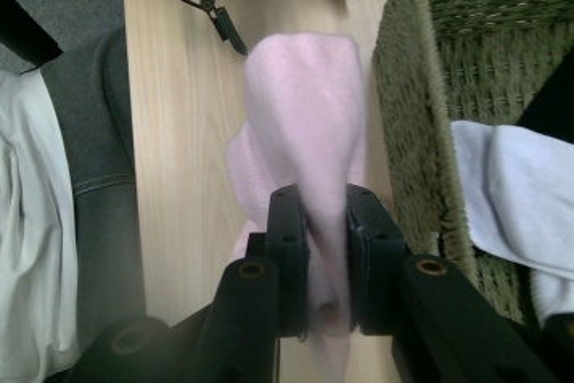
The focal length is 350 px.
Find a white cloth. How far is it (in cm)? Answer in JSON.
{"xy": [545, 189], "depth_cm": 21.8}
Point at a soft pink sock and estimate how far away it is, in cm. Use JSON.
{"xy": [298, 145], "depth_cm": 10.8}
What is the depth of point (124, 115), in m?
0.389
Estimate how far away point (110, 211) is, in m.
0.377
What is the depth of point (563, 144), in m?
0.222
